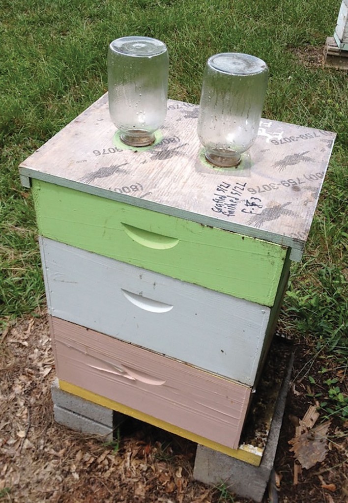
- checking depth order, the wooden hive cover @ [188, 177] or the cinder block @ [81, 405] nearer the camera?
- Closer: the wooden hive cover
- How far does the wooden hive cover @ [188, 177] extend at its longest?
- Estimated 0.54 m.
